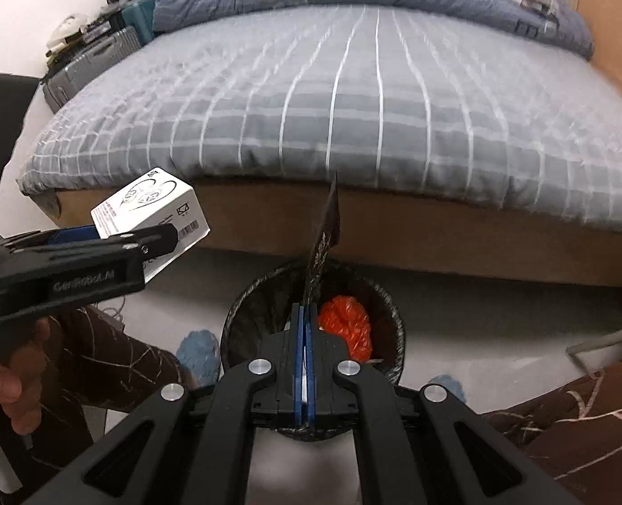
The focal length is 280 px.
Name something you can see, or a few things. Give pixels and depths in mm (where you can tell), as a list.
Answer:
- thin black packet (325, 231)
- grey checked sheet (344, 101): 254 mm
- bin (250, 311): 464 mm
- orange crumpled bag (346, 320): 458 mm

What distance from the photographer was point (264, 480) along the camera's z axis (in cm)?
47.2

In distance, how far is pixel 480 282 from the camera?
664 millimetres

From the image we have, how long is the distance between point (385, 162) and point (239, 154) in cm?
15.3

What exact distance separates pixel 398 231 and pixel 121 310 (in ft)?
2.81

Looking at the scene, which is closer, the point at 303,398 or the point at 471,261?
the point at 303,398

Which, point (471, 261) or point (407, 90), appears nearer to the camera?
point (407, 90)

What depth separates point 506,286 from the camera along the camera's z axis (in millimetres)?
645

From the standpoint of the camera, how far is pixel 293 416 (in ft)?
0.21

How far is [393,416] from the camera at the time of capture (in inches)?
2.31

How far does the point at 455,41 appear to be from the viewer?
40.9 cm

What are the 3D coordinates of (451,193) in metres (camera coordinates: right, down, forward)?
(0.149, -0.061, 0.261)

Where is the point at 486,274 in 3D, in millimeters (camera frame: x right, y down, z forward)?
(301, 39, 405)

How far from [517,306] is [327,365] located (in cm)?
78.6

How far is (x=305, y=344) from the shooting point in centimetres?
9.8

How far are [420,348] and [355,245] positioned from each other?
36.6 centimetres

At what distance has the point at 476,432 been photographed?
4.9 centimetres
